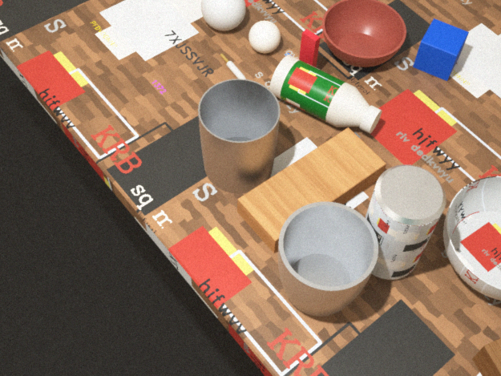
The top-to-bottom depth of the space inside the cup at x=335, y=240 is 8 centimeters.
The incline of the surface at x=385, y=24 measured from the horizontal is 60°.
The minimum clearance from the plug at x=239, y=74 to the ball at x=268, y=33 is 3 centimeters.
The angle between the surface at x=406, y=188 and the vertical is 90°.
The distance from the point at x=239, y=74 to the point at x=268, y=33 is 6 centimeters.
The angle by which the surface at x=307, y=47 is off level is 90°.
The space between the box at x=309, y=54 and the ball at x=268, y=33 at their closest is 4 centimeters.
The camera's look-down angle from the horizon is 57°.
